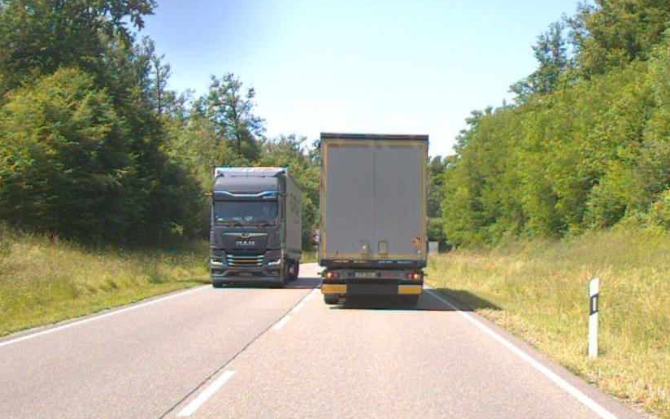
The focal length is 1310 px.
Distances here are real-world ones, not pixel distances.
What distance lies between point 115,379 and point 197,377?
0.90 m

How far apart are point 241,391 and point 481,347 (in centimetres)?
668

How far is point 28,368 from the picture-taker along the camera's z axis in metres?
16.3

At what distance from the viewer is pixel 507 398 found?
13329mm

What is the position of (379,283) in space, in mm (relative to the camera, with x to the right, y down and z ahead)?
(1100, 1755, 32560)

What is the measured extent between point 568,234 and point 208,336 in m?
40.9

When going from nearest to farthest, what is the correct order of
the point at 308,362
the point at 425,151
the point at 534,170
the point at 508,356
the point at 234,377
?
the point at 234,377
the point at 308,362
the point at 508,356
the point at 425,151
the point at 534,170

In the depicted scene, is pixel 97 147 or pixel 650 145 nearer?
pixel 650 145

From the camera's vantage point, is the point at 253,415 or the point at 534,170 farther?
the point at 534,170

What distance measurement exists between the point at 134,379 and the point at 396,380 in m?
2.96

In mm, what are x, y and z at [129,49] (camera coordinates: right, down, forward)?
(-11459, -8552, 74688)

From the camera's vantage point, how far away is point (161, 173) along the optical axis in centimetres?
7477

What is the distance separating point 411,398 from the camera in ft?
42.9

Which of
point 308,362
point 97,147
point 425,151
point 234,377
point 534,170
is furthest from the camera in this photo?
point 534,170

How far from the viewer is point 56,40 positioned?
66434mm

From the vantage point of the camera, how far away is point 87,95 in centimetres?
6754

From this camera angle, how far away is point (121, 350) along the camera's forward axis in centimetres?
1882

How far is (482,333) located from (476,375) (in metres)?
7.54

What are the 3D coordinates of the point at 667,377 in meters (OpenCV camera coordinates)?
(3.92, 1.88, 15.24)

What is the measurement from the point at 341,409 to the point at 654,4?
55.3 meters

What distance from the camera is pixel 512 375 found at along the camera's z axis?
50.7 ft

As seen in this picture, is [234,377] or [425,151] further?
[425,151]

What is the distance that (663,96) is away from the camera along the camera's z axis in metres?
47.5
